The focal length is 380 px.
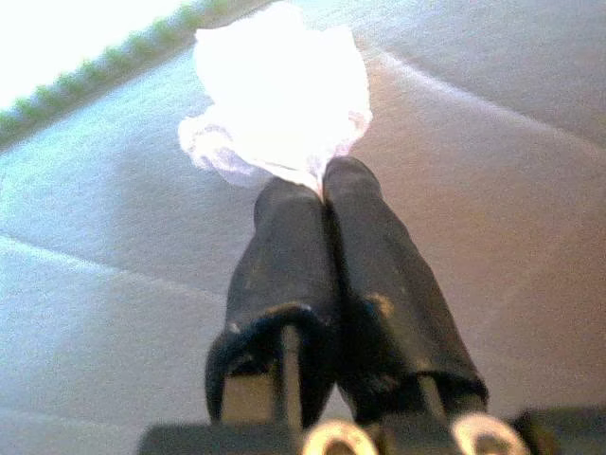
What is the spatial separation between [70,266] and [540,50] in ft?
0.54

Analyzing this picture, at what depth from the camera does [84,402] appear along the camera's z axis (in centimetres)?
17.0

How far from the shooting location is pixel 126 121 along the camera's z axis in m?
0.11

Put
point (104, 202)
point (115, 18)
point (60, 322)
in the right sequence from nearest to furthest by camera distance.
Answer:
point (115, 18) < point (104, 202) < point (60, 322)

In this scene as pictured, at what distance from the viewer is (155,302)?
0.473 feet

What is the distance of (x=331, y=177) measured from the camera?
94 mm

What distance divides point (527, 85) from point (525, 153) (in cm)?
2.3

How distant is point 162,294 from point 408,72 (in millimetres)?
113

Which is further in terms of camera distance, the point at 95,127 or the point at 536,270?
the point at 536,270

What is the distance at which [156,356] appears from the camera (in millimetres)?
160

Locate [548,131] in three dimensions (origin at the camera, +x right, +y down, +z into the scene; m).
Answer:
(0.080, -0.030, 0.124)

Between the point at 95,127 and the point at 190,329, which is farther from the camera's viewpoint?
the point at 190,329

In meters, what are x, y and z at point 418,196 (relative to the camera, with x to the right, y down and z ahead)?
(0.039, -0.009, 0.129)

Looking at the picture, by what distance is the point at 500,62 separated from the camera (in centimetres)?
11.1

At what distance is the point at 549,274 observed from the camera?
15.8cm

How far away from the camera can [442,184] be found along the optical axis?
129mm

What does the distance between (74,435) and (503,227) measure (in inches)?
8.40

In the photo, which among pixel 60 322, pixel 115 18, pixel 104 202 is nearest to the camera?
pixel 115 18

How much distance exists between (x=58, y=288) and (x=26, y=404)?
0.235 feet

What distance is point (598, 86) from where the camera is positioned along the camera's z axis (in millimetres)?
118

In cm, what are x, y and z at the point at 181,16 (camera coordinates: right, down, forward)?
(-3.2, -5.3, 9.7)

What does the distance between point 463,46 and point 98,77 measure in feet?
0.34

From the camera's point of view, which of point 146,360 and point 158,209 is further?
point 146,360
